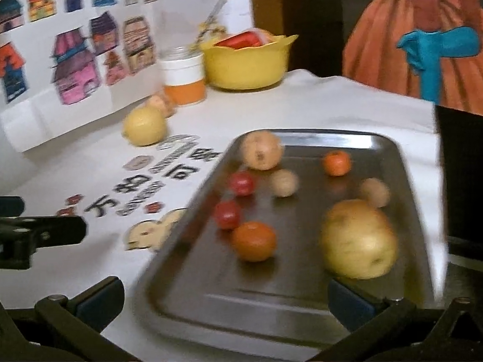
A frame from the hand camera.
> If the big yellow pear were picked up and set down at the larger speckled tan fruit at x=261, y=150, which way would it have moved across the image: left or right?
left
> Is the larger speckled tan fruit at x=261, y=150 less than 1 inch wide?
no
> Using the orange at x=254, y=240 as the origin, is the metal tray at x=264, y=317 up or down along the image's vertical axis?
down
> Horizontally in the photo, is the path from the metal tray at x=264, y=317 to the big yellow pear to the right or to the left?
right
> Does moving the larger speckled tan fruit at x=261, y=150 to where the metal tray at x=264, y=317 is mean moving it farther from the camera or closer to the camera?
closer
